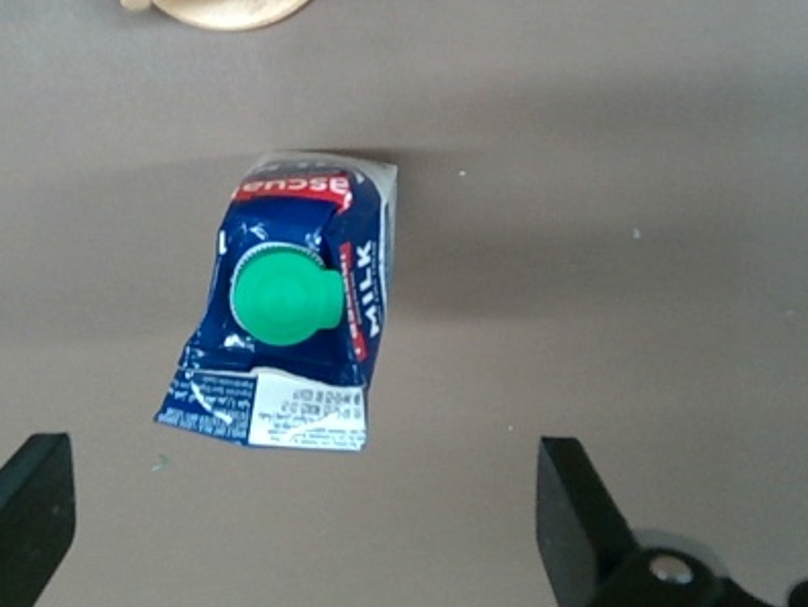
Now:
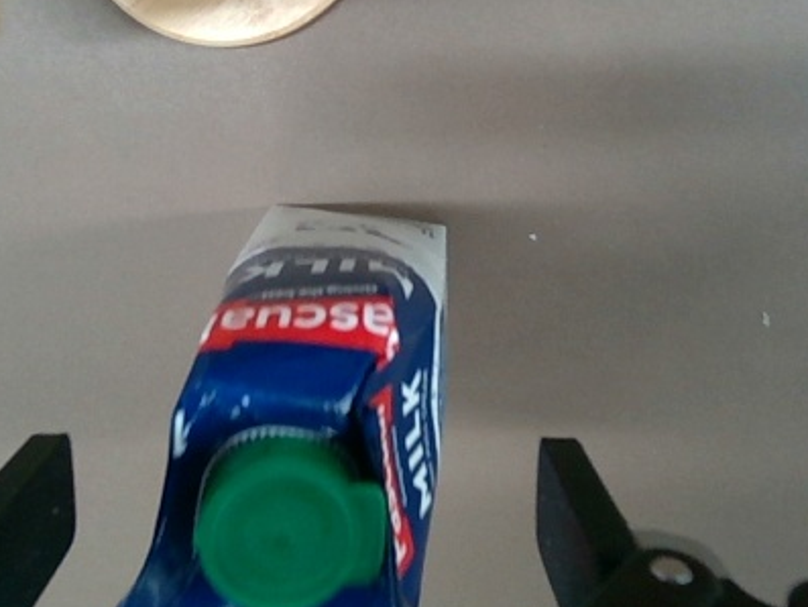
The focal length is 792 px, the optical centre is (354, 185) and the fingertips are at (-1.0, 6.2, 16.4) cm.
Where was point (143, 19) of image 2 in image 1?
[168, 10]
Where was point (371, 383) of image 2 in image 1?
[335, 224]
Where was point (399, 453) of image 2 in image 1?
[356, 290]
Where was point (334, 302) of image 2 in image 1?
[312, 177]
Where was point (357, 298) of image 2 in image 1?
[326, 175]
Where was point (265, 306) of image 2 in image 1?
[269, 180]
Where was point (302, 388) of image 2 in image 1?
[292, 223]
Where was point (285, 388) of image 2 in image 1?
[283, 222]
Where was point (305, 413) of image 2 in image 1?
[294, 238]
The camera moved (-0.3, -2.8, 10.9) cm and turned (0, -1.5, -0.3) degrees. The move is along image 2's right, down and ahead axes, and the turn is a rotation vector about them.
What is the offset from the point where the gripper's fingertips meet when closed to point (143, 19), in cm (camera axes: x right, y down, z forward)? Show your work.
Match in image 1: (168, 10)
Lens distortion: small
Corrected for the turn = (168, 10) rotated by (0, 1.5, 0.3) degrees = (191, 10)
Disparity in x = 191 - 143 = 48 px
Pixels from centre = 191 - 354 = -163 px
Depth = (focal length * move right - pixels from centre * move ahead) / disparity = (792 * (-0.3) - (-163) * 10.9) / 48 = (-237.6 - (-1776.7)) / 48 = 1539.1 / 48 = 32.1 cm
Right of the camera = (x - centre x) * depth / focal length = (143 - 354) * 32.1 / 792 = -8.6 cm
Down from the camera = (y - centre y) * depth / focal length = (19 - 185) * 32.1 / 792 = -6.7 cm
Offset = (right, down, depth) - fingertips = (-8.6, -6.7, 32.1) - (-1.0, 6.2, 16.4) = (-7.6, -12.9, 15.7) cm
Between the fingers? no
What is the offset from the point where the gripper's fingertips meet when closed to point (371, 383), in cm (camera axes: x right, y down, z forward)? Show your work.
Match in image 1: (335, 224)
Lens distortion: small
Corrected for the turn = (335, 224) rotated by (0, 1.5, 0.3) degrees = (356, 224)
Disparity in y = 224 - 383 = -159 px
Pixels from centre = 224 - 185 = 39 px
Depth = (focal length * move down - pixels from centre * move ahead) / disparity = (792 * (-2.8) - 39 * 10.9) / (-159) = (-2217.6 - 425.1) / (-159) = -2642.7 / (-159) = 16.6 cm
Right of the camera = (x - centre x) * depth / focal length = (371 - 354) * 16.6 / 792 = 0.4 cm
Down from the camera = (y - centre y) * depth / focal length = (383 - 185) * 16.6 / 792 = 4.2 cm
Offset = (right, down, depth) - fingertips = (0.4, 4.2, 16.6) - (-1.0, 6.2, 16.4) = (1.4, -2.0, 0.2) cm
Between the fingers? no
